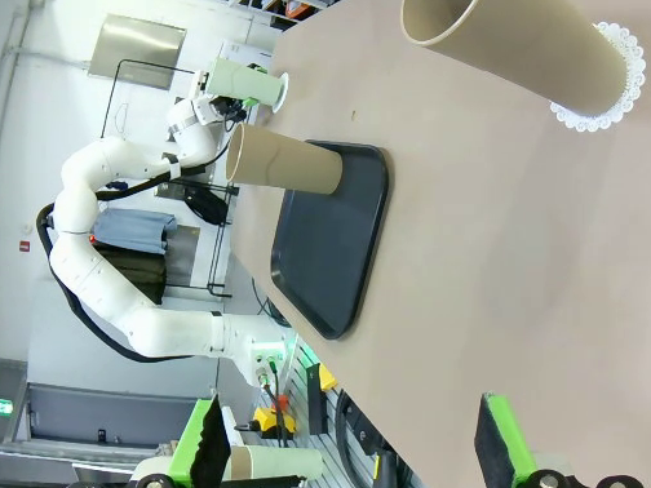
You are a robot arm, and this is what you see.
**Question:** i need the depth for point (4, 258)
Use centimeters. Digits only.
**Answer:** 362.4

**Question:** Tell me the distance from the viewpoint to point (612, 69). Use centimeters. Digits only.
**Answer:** 27.4

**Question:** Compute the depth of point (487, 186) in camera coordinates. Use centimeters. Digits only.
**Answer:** 41.1

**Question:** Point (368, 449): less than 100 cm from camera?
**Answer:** Yes

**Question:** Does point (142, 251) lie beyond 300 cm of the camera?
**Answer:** Yes

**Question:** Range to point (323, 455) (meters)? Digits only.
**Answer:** 0.901

